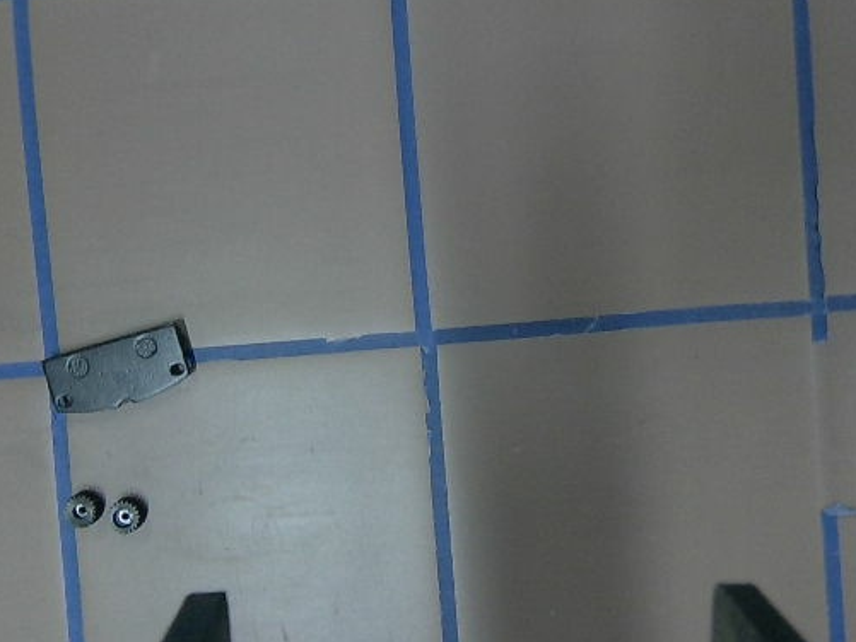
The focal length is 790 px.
how far ahead along the gripper direction is the small dark toothed bearing gear seen at 128,513
In centimeters, please. Tell me briefly.
=> 33.0cm.
Which way, and how far, should the hand shift sideways to be centered on the small dark toothed bearing gear seen at 128,513, in centimeters? Tell me briefly.
=> Looks like 18.9cm to the left.
